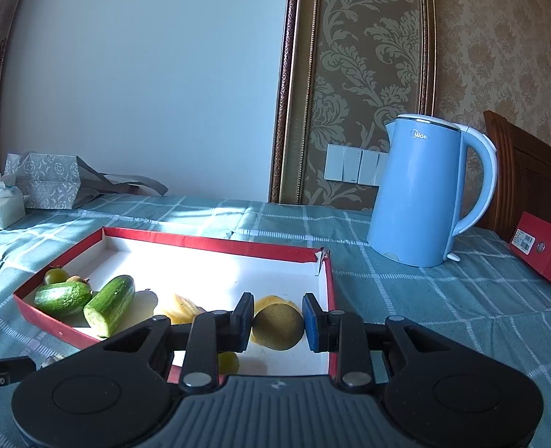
1. Answer this for the image: the point at [415, 168] closer to the camera than the point at [338, 435]? (Y/N)
N
2. Please identify which of the point at [273, 37] and the point at [440, 282] is nearest the camera.
point at [440, 282]
3. Of the point at [286, 332] and the point at [376, 293], which lies nearer to the camera?
point at [286, 332]
4. What is the distance between the camera and the point at [57, 198] in centimeters? Just the number.
45.6
5. I'm wondering how far the point at [415, 168] is from the point at [286, 332]. (Unit: centimeters) Just the number.
35.2
